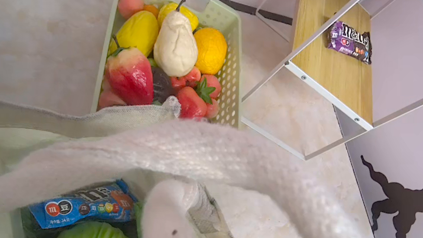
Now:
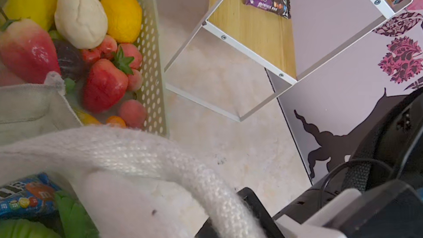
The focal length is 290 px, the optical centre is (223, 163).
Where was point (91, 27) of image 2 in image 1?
[184, 59]
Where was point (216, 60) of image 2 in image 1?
[287, 97]
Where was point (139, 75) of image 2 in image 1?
[216, 104]
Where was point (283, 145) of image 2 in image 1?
[346, 190]
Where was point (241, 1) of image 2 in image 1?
[324, 44]
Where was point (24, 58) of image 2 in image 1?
[127, 80]
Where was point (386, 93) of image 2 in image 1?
out of view
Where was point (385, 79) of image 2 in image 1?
out of view
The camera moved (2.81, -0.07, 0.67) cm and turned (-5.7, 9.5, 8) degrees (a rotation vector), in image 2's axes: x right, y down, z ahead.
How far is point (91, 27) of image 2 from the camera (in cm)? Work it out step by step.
Same point in image 1: (184, 59)
Lens distortion: small, but non-square pixels can throw off triangulation
Estimated depth ≈ 39.0 cm
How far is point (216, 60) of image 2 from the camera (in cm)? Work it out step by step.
Same point in image 1: (287, 97)
Lens distortion: small, but non-square pixels can throw off triangulation
Estimated depth ≈ 65.4 cm
